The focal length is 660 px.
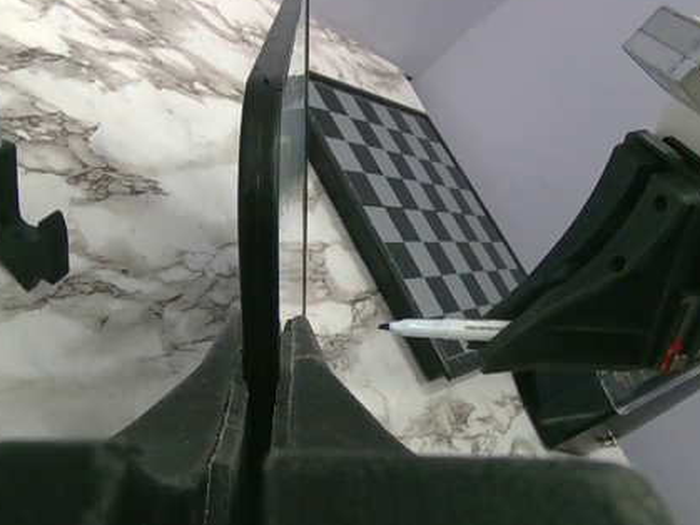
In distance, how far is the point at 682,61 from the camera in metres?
0.26

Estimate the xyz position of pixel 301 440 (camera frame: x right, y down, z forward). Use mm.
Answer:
(-6, 22, 80)

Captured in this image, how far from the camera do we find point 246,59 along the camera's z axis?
1.926 feet

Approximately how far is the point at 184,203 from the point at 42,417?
0.588 ft

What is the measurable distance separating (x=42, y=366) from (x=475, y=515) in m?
0.28

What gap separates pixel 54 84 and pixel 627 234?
31.9cm

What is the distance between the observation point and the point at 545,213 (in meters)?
0.88

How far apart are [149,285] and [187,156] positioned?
0.12 metres

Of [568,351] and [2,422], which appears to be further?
[568,351]

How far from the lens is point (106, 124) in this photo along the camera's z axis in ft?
1.27

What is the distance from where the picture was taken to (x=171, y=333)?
0.34 metres

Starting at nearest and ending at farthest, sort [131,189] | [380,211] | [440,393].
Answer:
1. [131,189]
2. [440,393]
3. [380,211]

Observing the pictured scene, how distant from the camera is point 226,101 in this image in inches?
20.35

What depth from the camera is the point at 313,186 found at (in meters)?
0.55

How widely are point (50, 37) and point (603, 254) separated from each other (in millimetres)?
343

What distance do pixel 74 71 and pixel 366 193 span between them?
0.26m

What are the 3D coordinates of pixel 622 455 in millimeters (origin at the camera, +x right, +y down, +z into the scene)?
(304, 216, 759)

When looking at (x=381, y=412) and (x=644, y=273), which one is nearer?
(x=644, y=273)

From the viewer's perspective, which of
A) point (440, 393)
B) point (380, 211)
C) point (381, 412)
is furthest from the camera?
point (380, 211)

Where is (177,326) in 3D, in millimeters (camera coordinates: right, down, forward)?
(-92, 34, 343)

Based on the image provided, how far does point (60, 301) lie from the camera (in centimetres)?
29.4

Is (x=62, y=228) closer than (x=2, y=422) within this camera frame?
No

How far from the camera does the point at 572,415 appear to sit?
1.966 feet
